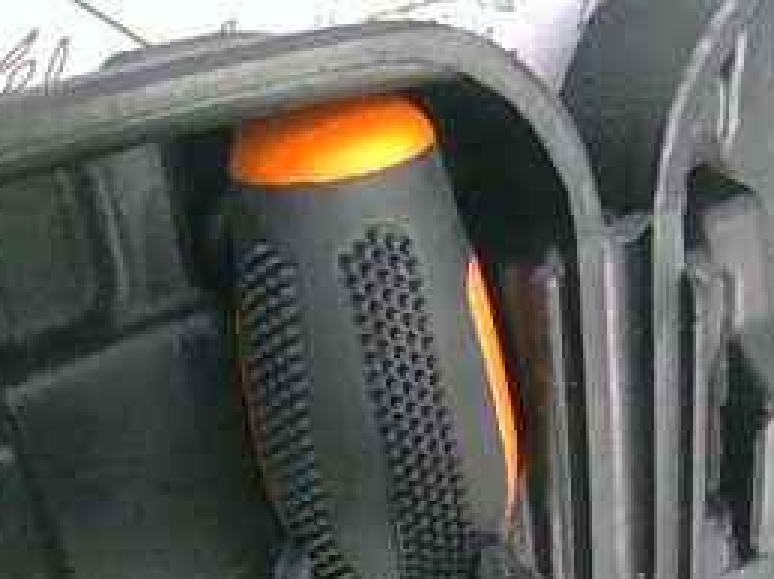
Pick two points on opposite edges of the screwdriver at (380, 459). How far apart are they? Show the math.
True size ≈ 3.0 cm
Opposite edges: (266, 482), (516, 432)
Size in pixels = √((516 - 266)² + (482 - 432)²) = 255 px
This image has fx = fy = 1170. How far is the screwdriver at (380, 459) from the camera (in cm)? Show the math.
Distance from the camera = focal length × true size / size in pixels = 1170 × 3.0 / 255 = 13.8 cm
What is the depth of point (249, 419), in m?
0.135
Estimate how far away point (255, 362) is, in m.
0.130
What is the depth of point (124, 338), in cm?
12.2
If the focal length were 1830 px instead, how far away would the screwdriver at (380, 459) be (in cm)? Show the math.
Distance from the camera = focal length × true size / size in pixels = 1830 × 3.0 / 255 = 21.5 cm
